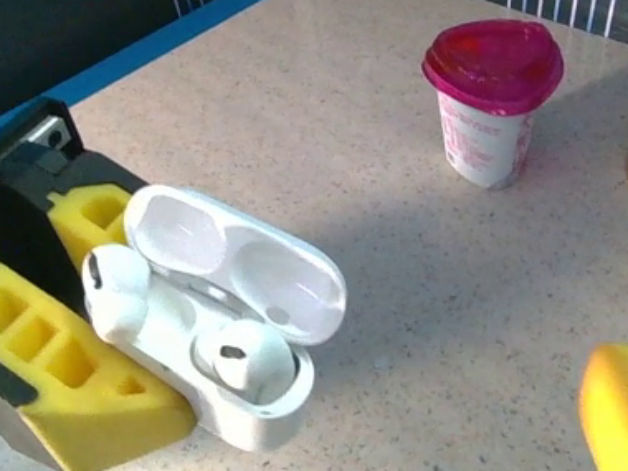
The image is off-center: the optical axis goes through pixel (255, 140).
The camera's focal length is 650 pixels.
Operator: Tell me the x, y and z of the pink-lidded cup as seen from the camera, in centimeters, with x right, y down, z forward.
Robot: (16.6, -4.8, 45.1)
Operator: What translation, in centimeters, carries the fingertip point onto the earbud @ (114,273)? Express it along the camera axes: x right, y down, z forward.
Robot: (-3.4, -0.4, 5.6)
